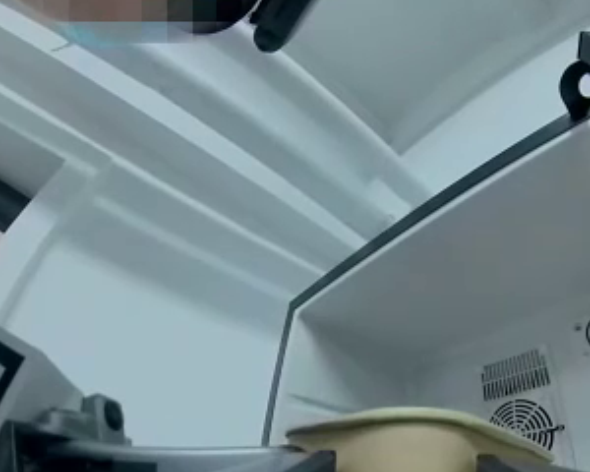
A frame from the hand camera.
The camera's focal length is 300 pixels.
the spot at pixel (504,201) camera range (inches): 7.7
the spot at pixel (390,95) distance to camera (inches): 73.4
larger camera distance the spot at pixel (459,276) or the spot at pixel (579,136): spot at pixel (459,276)
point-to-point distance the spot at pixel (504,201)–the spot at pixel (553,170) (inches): 1.8
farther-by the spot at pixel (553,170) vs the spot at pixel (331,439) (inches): 2.8
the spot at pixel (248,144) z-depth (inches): 39.8
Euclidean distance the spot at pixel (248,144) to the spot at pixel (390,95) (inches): 50.6
